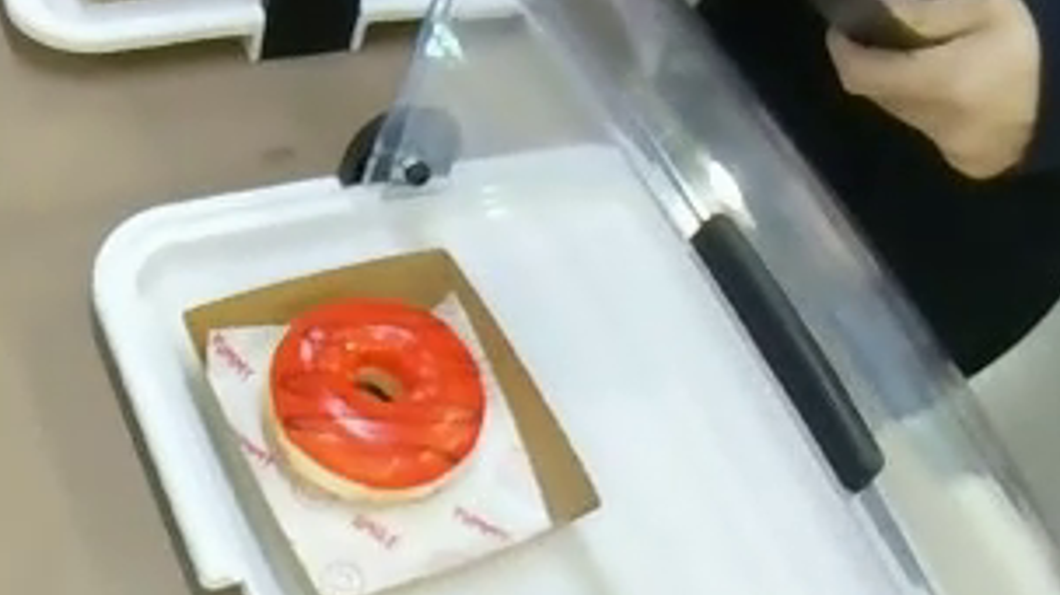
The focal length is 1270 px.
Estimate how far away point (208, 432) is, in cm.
50.2
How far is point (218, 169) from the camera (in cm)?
60.2
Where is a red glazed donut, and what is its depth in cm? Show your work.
Position in the image: (372, 383)
Endpoints: (271, 400), (484, 400)
Size in pixels = 484 - 271 = 213 px
Real size: about 8.7 cm
Depth = focal length * real size / size in pixels = 1270 * 8.7 / 213 = 51.9 cm
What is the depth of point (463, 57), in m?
0.51
